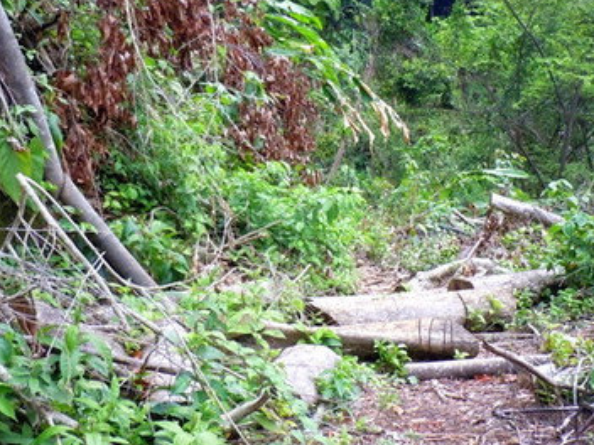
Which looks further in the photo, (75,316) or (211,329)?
(211,329)

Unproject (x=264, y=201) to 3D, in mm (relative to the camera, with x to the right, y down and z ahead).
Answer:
(-230, -155, 5311)

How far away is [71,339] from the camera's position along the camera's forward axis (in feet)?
7.75

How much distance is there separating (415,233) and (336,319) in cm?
303

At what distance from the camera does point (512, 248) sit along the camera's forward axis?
633 cm

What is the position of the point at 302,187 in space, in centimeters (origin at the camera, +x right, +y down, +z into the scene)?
(5, -27, 570)

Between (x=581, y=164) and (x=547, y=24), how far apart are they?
2.92 metres

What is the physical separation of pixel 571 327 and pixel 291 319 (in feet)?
5.41

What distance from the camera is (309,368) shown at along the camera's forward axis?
3517mm

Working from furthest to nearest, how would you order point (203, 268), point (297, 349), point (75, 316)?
point (203, 268), point (297, 349), point (75, 316)

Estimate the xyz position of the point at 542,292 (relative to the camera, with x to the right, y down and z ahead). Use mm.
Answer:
(1649, 469, 4870)

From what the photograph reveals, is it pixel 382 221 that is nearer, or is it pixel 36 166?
pixel 36 166

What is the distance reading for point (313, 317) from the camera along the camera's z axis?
4522 mm

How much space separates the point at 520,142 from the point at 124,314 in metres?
13.4

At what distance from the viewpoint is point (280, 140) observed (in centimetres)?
600

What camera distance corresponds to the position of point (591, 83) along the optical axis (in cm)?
1339

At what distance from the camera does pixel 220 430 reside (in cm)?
270

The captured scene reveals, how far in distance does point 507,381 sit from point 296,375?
1.19 meters

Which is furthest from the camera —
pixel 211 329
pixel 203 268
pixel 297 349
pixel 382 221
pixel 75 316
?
pixel 382 221

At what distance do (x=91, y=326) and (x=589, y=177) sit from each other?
11.6 meters

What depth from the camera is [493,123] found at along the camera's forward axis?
599 inches

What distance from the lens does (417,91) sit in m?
17.2

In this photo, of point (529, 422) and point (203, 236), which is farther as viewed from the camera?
point (203, 236)
